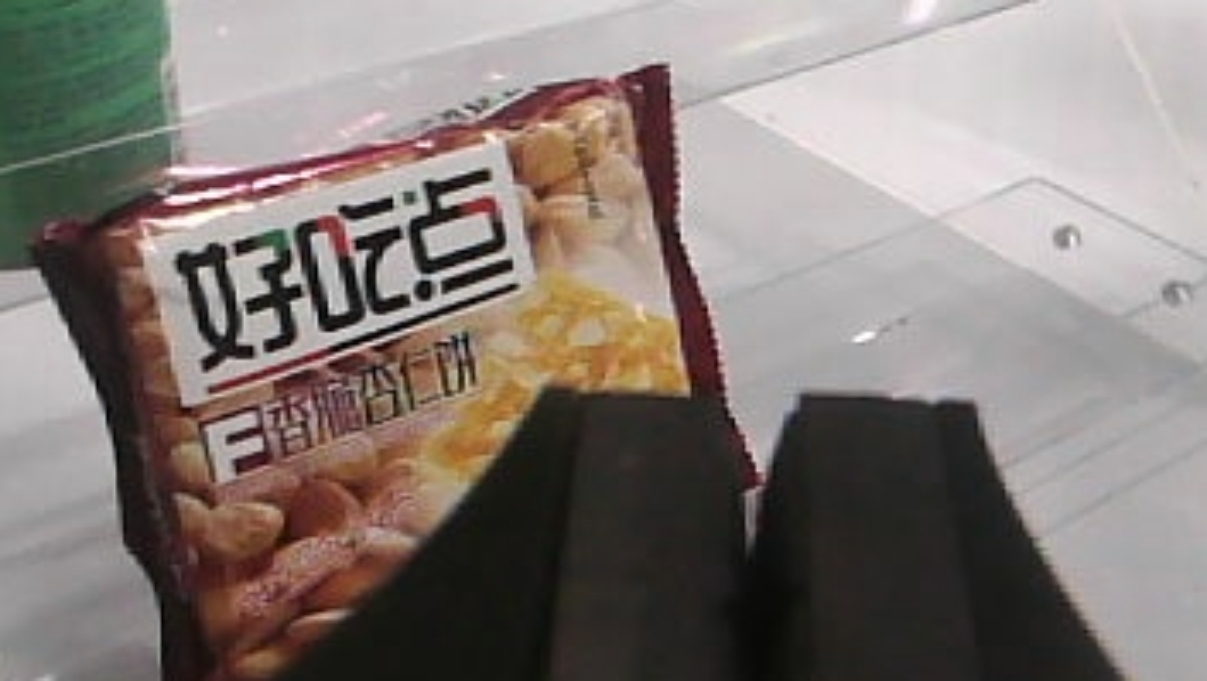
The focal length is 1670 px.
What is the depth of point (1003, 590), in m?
0.09
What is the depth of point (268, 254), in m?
0.34
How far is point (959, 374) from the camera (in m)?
0.51
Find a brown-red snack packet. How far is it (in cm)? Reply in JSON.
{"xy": [319, 337], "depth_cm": 34.4}
